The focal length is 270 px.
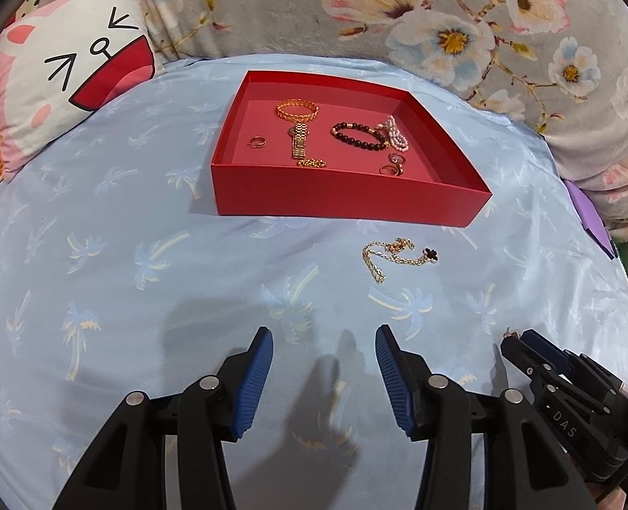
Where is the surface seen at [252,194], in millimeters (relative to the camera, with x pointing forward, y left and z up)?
(187, 45, 44)

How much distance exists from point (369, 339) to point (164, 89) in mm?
465

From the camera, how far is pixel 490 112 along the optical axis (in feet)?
1.53

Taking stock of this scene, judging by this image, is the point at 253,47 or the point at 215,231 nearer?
the point at 215,231

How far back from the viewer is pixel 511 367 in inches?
6.20

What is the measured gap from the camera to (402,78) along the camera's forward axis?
397mm

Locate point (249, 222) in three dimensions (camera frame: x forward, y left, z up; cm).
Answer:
(20.1, 5.1, 2.5)

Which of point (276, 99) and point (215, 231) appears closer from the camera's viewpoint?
point (215, 231)

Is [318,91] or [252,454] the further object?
[318,91]

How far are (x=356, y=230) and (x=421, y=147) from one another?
19.9 cm

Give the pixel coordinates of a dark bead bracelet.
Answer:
[359, 137]

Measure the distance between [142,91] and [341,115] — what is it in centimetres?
34.3

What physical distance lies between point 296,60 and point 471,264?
45.1cm

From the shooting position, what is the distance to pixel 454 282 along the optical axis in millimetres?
200

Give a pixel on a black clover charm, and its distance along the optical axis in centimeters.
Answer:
(430, 254), 21.1 centimeters

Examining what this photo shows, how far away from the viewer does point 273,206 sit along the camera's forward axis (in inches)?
7.86

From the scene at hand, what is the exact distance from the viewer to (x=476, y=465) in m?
0.11

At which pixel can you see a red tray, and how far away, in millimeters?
[344,200], 201 millimeters

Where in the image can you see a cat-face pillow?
[69,69]

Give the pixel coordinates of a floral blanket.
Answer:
(452,30)

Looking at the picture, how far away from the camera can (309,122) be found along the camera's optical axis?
31.1cm

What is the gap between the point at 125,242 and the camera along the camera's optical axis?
17.1 centimetres
